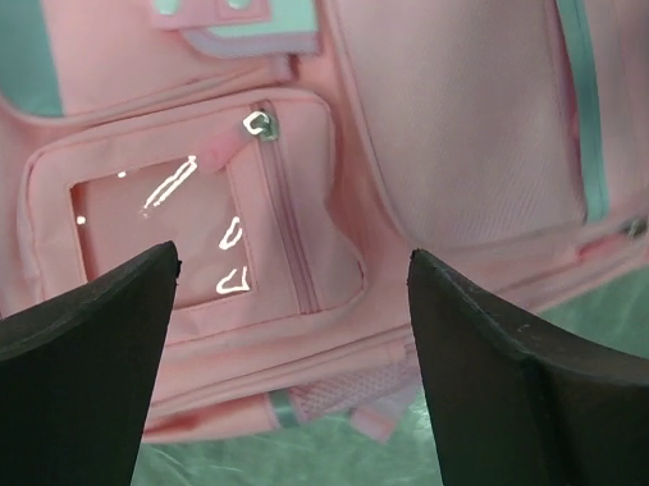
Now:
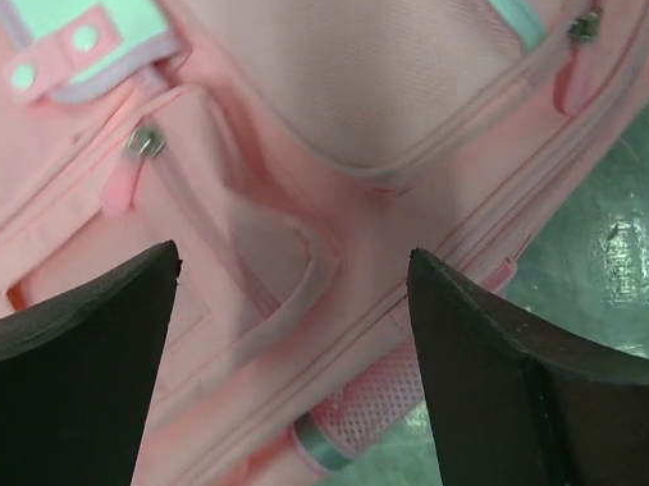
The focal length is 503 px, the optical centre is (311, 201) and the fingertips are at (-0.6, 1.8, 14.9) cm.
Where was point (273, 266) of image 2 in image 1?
[329, 280]
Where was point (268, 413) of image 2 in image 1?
[266, 377]
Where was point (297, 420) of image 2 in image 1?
[282, 388]
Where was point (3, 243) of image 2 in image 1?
[82, 141]
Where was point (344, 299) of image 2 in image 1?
[361, 322]
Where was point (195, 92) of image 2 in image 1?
[322, 107]
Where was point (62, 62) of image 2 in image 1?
[209, 7]
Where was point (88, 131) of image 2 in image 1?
[207, 80]
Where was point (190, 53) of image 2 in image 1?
[319, 56]
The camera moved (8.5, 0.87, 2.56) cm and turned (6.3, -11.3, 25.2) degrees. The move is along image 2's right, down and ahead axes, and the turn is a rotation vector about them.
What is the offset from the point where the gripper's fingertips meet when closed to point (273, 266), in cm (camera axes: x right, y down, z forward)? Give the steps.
In image 1: (329, 280)
Lens distortion: small
With the camera's turn undone = (329, 280) rotated by (-6.3, 11.3, -25.2) degrees = (475, 301)
Parallax in x = 475 - 273 = 202 px
Pixels from centre = 475 - 311 = 164 px
Depth = (focal length × move right - pixels from centre × move ahead) / parallax = (503 × 8.5 - 164 × 2.56) / 202 = (4275.5 - 419.84) / 202 = 3855.66 / 202 = 19.1 cm
Right of the camera = (x - centre x) × depth / focal length = (273 - 311) × 19.1 / 503 = -1.4 cm
Down from the camera = (y - centre y) × depth / focal length = (266 - 201) × 19.1 / 503 = 2.5 cm
From the fingertips = (right, down, depth) - fingertips = (-1.4, 2.5, 19.1) - (-0.6, 1.8, 14.9) = (-0.8, 0.7, 4.2) cm
Is that point where the fingertips would close? no
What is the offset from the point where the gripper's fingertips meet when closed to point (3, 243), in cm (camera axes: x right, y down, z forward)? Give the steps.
In image 1: (82, 141)
Lens distortion: small
With the camera's turn undone = (82, 141) rotated by (-6.3, 11.3, -25.2) degrees = (198, 273)
Parallax in x = 198 - 3 = 195 px
Pixels from centre = 198 - 311 = -113 px
Depth = (focal length × move right - pixels from centre × move ahead) / parallax = (503 × 8.5 - (-113) × 2.56) / 195 = (4275.5 - (-289.28)) / 195 = 4564.78 / 195 = 23.4 cm
Right of the camera ≈ -14.5 cm
Down from the camera ≈ 2.0 cm
From the fingertips = (right, down, depth) - fingertips = (-14.5, 2.0, 23.4) - (-0.6, 1.8, 14.9) = (-13.9, 0.2, 8.5) cm
Is that point where the fingertips would close? no
